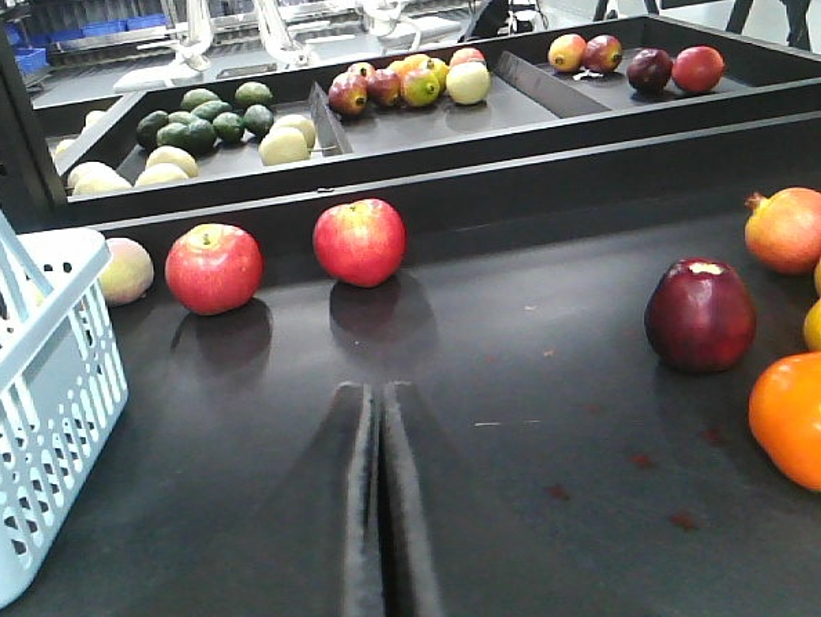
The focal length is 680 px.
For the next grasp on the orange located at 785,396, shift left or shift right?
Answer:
right
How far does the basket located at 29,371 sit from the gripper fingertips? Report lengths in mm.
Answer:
386
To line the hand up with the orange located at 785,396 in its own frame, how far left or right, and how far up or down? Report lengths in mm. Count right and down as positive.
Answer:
253, 154
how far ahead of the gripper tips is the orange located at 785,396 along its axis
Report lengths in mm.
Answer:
258
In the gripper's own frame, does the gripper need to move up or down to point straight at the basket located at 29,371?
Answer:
down
